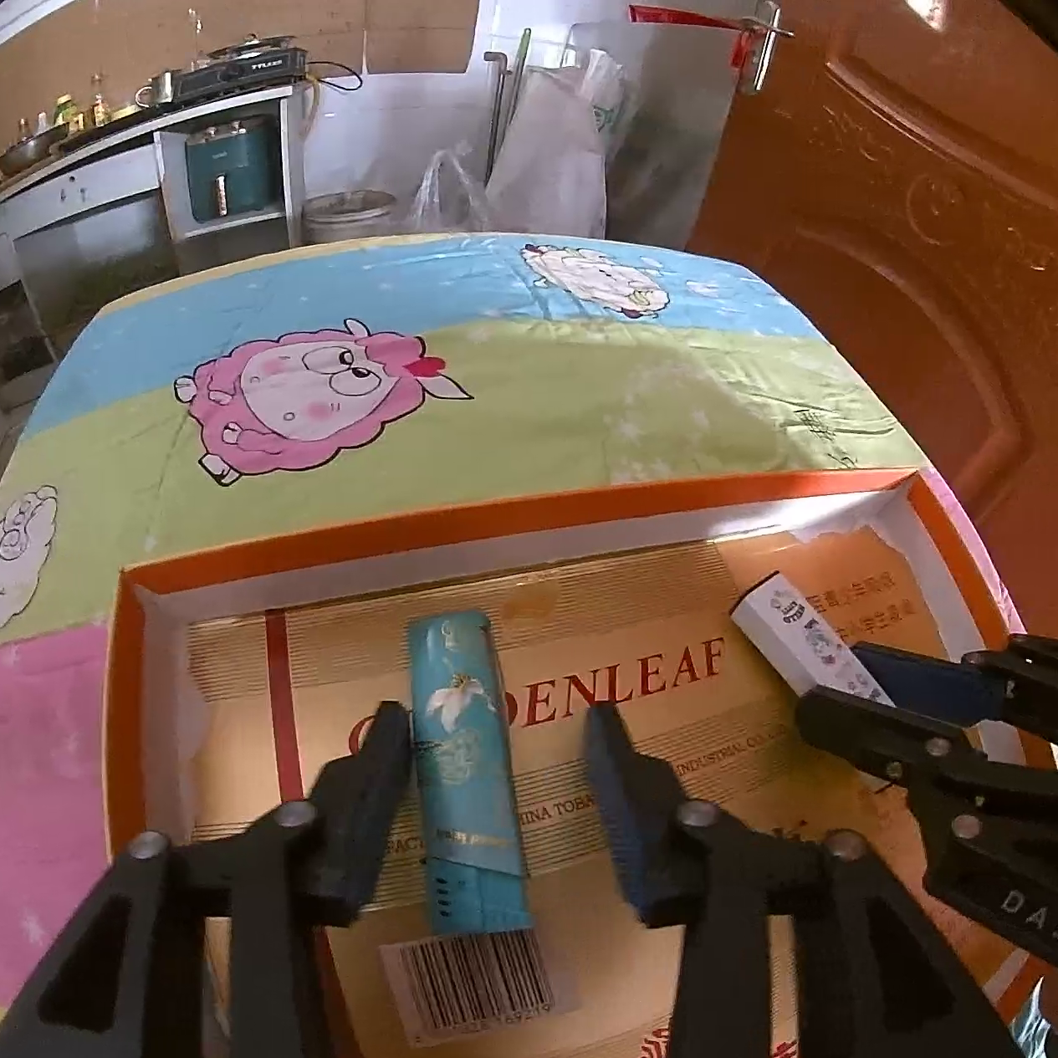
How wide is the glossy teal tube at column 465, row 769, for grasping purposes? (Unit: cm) 2.2
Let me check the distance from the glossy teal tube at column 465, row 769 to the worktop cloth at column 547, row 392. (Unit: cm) 16.0
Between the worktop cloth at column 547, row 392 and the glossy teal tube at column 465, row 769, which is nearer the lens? glossy teal tube
